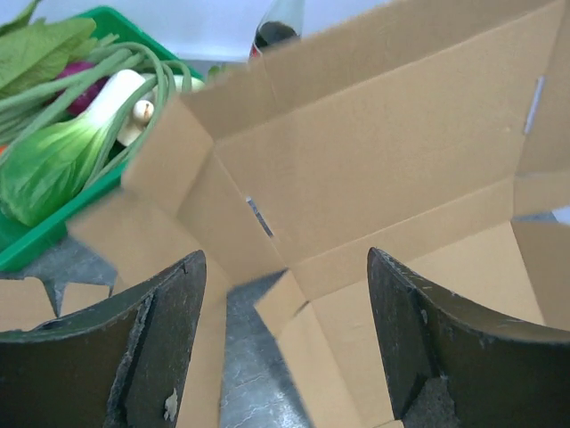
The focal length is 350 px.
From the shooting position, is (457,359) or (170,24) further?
(170,24)

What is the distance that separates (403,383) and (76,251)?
439 millimetres

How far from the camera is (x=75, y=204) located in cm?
39.2

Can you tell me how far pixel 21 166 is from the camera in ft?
1.229

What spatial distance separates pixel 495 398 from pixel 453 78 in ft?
0.847

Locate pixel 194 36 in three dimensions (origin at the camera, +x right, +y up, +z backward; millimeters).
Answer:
(-174, 324, -628)

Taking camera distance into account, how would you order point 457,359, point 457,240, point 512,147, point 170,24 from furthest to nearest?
point 170,24 > point 457,240 > point 512,147 > point 457,359

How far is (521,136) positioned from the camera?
0.325 m

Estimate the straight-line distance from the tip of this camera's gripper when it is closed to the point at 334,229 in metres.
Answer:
0.227

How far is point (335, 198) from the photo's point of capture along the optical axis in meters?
0.336

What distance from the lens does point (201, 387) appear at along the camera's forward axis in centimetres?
39.1

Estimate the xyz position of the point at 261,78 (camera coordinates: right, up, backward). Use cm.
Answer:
(-1.9, 9.0, -23.0)

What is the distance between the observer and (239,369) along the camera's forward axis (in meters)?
0.420

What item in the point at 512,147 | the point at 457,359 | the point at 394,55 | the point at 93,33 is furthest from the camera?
the point at 93,33

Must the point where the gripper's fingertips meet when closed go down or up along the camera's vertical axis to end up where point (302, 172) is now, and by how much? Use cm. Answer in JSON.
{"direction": "up", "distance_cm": 5.6}

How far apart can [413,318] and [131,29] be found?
61.1 centimetres

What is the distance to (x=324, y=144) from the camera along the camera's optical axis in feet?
0.932

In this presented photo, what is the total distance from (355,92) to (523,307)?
325mm

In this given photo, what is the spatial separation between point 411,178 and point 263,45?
249 millimetres

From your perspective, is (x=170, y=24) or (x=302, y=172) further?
(x=170, y=24)

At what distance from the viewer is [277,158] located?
286 mm

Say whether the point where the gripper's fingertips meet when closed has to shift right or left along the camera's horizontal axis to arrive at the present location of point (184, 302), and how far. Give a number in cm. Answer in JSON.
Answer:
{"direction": "left", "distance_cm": 3.3}

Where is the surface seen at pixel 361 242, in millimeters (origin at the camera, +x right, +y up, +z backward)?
(80, -31, -395)

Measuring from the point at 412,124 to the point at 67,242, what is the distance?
416 mm

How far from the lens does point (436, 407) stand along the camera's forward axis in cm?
8.0

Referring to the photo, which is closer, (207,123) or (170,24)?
(207,123)

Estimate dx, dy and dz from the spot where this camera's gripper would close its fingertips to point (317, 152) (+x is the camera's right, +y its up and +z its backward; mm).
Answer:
(25, 71, -140)
